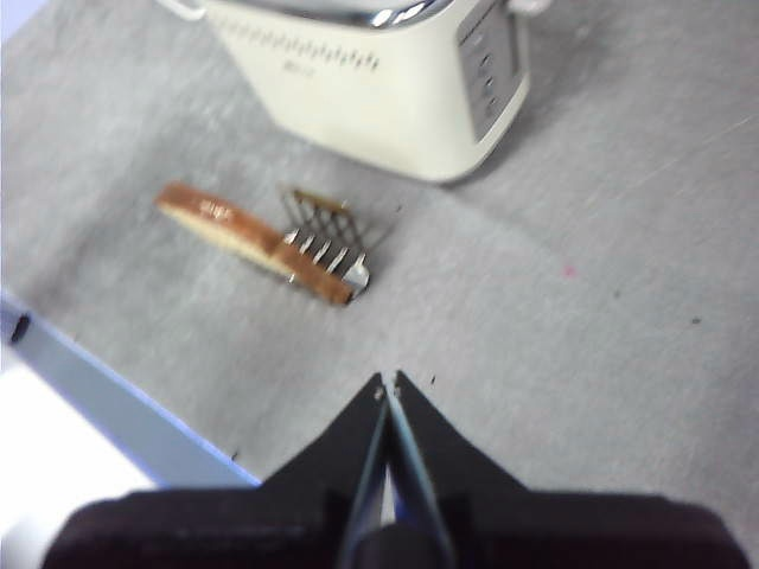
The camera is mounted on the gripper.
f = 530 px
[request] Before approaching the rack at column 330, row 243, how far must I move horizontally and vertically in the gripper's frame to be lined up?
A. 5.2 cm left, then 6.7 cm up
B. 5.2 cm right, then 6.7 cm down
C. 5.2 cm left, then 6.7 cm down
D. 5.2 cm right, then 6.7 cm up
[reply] C
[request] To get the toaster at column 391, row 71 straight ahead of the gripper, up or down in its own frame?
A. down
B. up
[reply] B
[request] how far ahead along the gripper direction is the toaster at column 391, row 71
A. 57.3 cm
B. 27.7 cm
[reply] B
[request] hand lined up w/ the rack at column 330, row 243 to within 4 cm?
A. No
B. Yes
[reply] A
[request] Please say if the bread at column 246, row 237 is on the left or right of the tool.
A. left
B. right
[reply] A
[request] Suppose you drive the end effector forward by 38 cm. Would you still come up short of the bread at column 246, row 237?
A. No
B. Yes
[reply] A
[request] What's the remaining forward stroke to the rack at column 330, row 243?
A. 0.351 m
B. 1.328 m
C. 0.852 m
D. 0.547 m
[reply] A
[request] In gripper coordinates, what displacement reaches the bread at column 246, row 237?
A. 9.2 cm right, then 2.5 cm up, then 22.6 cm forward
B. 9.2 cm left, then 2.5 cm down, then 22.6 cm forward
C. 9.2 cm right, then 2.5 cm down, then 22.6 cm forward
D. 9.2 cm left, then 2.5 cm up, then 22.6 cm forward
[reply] B
